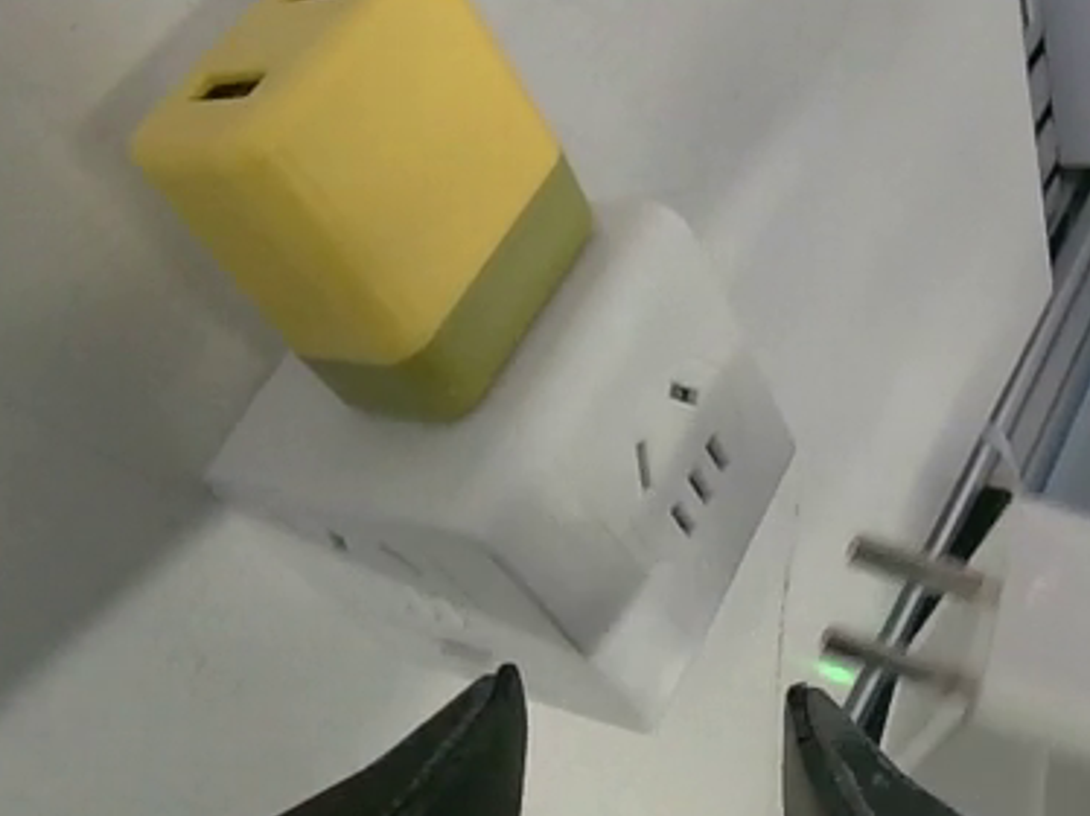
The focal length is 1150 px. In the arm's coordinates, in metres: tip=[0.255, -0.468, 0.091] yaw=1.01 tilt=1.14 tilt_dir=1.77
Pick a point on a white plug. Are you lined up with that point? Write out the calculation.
White plug: pixel (563, 531)
Spot straight below the gripper: (652, 705)
Error right in the image: about 0.000 m
Error up in the image: about 0.021 m
Image right, in the arm's axes = (cos(yaw), sin(yaw)) = (cos(1.01), sin(1.01)) = (0.532, 0.847)
Image up, in the arm's axes = (-sin(yaw), cos(yaw)) = (-0.847, 0.532)
Move = error right * image right + error up * image up = 0.000 * (0.532, 0.847) + 0.021 * (-0.847, 0.532) = (-0.018, 0.011) m
New position = tip + move = (0.255, -0.468) + (-0.018, 0.011) = (0.237, -0.457) m
Distance to move = sqrt((-0.018)^2 + 0.011^2) = 0.021 m
Lined up (within 0.02 m)? 0.021 >= 0.02, so no
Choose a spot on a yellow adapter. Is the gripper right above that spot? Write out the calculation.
Yellow adapter: pixel (357, 153)
Spot straight below the gripper: (652, 705)
Error right in the image: about -0.026 m
Error up in the image: about 0.066 m
Image right, in the arm's axes = (cos(yaw), sin(yaw)) = (cos(1.01), sin(1.01)) = (0.532, 0.847)
Image up, in the arm's axes = (-sin(yaw), cos(yaw)) = (-0.847, 0.532)
Move = error right * image right + error up * image up = -0.026 * (0.532, 0.847) + 0.066 * (-0.847, 0.532) = (-0.070, 0.013) m
New position = tip + move = (0.255, -0.468) + (-0.070, 0.013) = (0.185, -0.455) m
Distance to move = sqrt((-0.070)^2 + 0.013^2) = 0.071 m
Lined up (within 0.02 m)? 0.071 >= 0.02, so no
